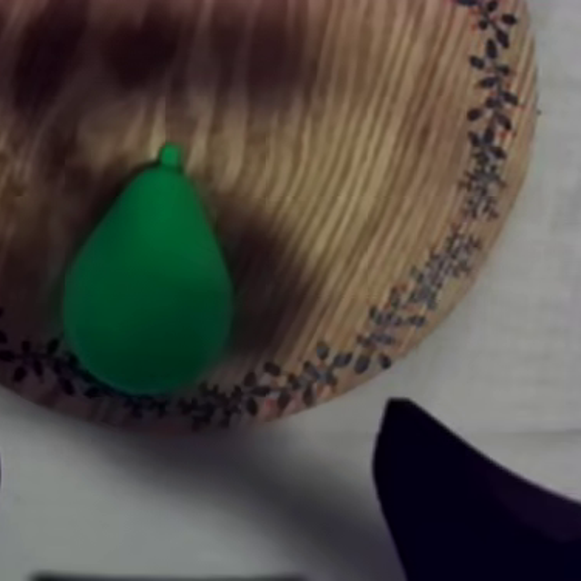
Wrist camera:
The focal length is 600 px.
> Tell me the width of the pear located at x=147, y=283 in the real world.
I'd put it at 5.7 cm.
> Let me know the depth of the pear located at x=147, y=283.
The pear located at x=147, y=283 sits about 19.1 cm away.
